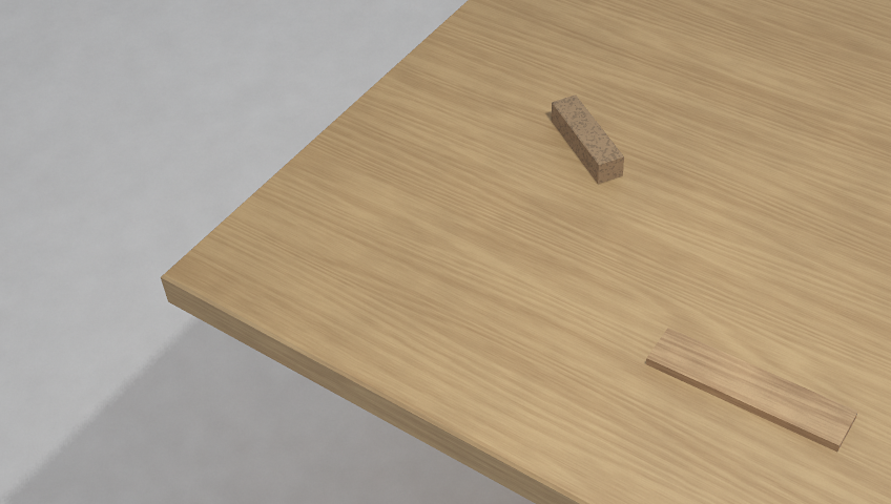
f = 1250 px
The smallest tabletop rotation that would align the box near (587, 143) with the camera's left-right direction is 68 degrees.
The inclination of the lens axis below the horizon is 46 degrees.
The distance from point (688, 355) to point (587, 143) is 196mm.
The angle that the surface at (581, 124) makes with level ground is 0 degrees.
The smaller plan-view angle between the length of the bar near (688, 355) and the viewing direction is 53 degrees.
